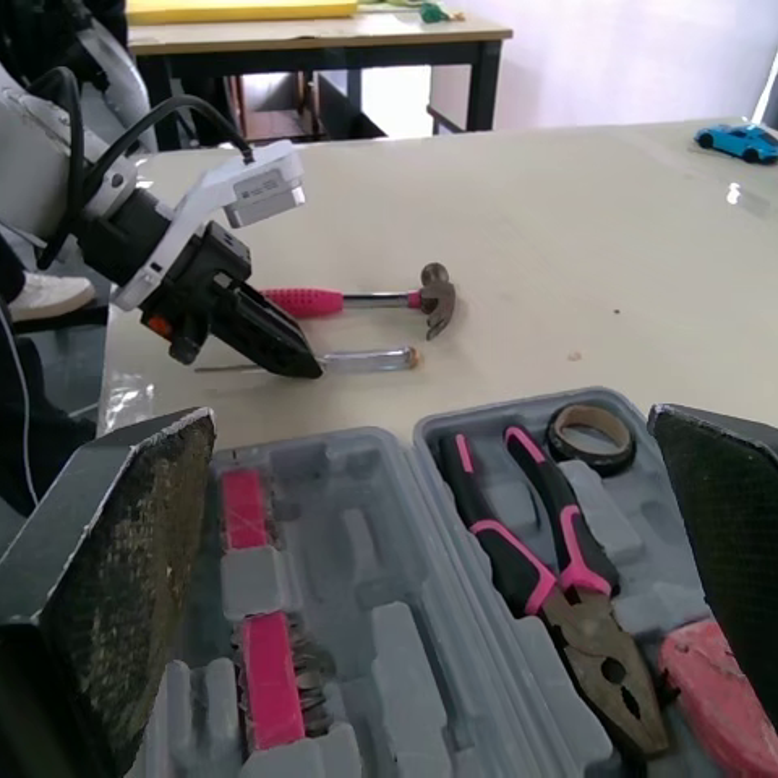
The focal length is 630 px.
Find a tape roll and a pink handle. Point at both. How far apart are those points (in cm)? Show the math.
Tape roll: pixel (590, 417), depth ≈ 32.3 cm
Pink handle: pixel (305, 303), depth ≈ 42.1 cm
Gap in the image plane ≈ 17.3 cm
Depth gap = 42.1 − 32.3 = 9.8 cm
Total distance = √(gap in the image plane² + depth gap²) = √(17.3² + 9.8²) = 19.9 cm
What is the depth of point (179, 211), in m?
0.31
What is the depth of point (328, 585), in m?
0.25
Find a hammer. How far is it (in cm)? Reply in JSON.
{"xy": [435, 299], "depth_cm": 41.5}
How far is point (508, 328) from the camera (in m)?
0.42
